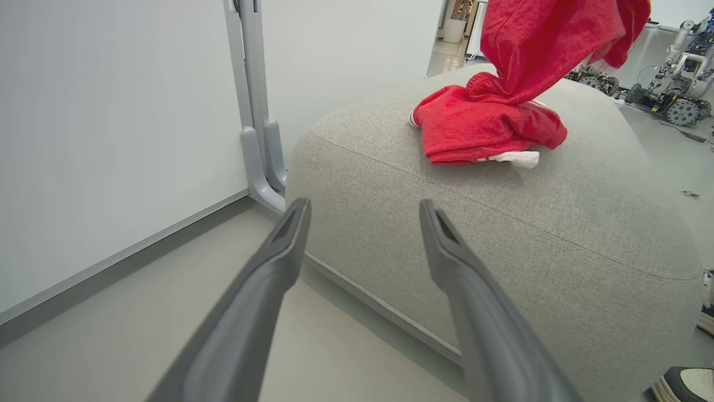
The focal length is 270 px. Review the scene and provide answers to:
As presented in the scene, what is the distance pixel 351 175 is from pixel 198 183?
405 millimetres

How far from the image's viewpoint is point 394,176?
1.158 ft

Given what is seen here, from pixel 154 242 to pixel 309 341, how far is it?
0.399 m

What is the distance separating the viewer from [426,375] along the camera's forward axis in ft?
1.508

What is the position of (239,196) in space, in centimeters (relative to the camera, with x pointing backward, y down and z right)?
(-69.9, -3.9, -30.8)

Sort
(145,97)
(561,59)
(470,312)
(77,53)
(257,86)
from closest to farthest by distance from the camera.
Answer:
(470,312) → (561,59) → (77,53) → (145,97) → (257,86)

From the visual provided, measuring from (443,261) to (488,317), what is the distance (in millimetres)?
25

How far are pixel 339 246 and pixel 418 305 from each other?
0.147 m

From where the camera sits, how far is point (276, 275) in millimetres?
82

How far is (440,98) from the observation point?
341 mm

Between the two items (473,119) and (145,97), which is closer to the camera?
(473,119)

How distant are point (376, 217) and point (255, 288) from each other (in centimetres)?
29.7

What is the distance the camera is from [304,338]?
48.7 cm

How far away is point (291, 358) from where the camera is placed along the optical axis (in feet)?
1.498

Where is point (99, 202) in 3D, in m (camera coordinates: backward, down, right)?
(-0.454, -0.014, -0.453)

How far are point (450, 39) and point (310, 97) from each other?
4.571m

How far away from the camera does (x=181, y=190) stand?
568 millimetres

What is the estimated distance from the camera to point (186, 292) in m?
0.530

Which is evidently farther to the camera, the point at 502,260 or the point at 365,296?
the point at 365,296

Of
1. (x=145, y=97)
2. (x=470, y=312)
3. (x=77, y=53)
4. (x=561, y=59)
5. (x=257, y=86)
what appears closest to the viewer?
(x=470, y=312)

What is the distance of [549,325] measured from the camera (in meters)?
0.283

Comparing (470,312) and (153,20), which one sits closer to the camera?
(470,312)

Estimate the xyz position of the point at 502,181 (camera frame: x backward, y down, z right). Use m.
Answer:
(-0.314, -0.035, 0.169)
